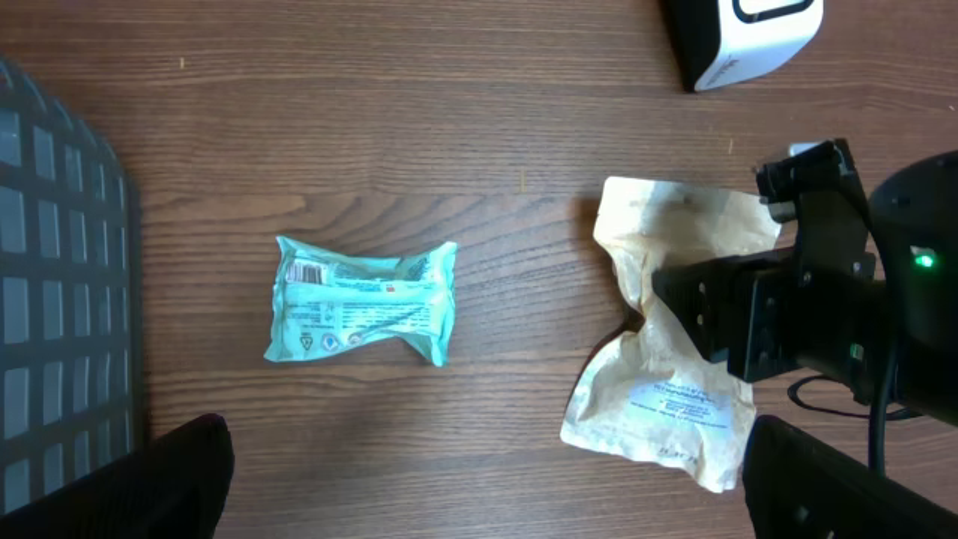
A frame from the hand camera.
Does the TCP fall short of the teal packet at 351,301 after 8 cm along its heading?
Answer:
yes
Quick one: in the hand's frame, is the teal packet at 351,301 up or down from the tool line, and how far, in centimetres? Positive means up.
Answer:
-8.6
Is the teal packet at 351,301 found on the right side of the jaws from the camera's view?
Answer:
no
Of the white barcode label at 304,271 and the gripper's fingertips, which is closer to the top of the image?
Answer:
the white barcode label at 304,271
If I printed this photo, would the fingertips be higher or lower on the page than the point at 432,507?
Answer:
higher
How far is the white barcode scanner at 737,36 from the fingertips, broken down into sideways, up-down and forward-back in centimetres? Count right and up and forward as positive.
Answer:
(18.4, 7.1, 31.6)
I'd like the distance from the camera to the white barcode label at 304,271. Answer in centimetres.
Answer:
32.1
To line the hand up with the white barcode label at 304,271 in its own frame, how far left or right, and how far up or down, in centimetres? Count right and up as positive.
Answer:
(-11.7, -7.0)
